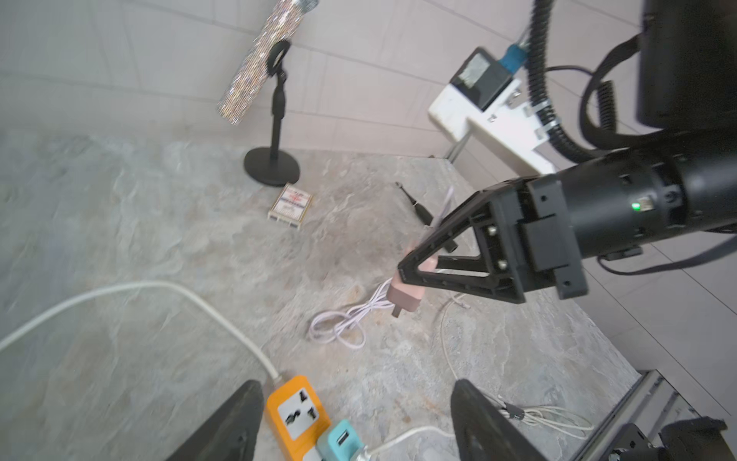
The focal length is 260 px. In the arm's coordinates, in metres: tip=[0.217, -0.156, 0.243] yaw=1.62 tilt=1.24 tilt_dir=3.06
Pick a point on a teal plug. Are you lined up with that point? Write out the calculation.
Teal plug: pixel (338, 438)
Spot straight below the gripper: (279, 458)
Offset right in the picture ≈ 0.046 m
Offset up in the picture ≈ 0.011 m
Picture right, in the arm's axes = (cos(yaw), sin(yaw)) = (cos(1.62), sin(1.62)) = (-0.049, 0.999)
Picture up, in the arm's axes = (-sin(yaw), cos(yaw)) = (-0.999, -0.049)
Move = offset right × picture right + offset up × picture up = 0.046 × (-0.049, 0.999) + 0.011 × (-0.999, -0.049) = (-0.013, 0.045) m
Target = tip + move = (0.217, -0.156) + (-0.013, 0.045) = (0.204, -0.111) m
Length of the move = √((-0.013)² + 0.045²) = 0.047 m
Lined up (within 0.02 m)? 0.047 ≥ 0.02, so no
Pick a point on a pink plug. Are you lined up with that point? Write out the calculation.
Pink plug: pixel (407, 287)
Spot straight below the gripper: (279, 458)
Offset right in the picture ≈ 0.058 m
Offset up in the picture ≈ 0.085 m
Picture right, in the arm's axes = (cos(yaw), sin(yaw)) = (cos(1.62), sin(1.62)) = (-0.049, 0.999)
Picture up, in the arm's axes = (-sin(yaw), cos(yaw)) = (-0.999, -0.049)
Move = offset right × picture right + offset up × picture up = 0.058 × (-0.049, 0.999) + 0.085 × (-0.999, -0.049) = (-0.088, 0.054) m
Target = tip + move = (0.217, -0.156) + (-0.088, 0.054) = (0.129, -0.102) m
Length of the move = √((-0.088)² + 0.054²) = 0.103 m
Lined up (within 0.02 m)? 0.103 ≥ 0.02, so no
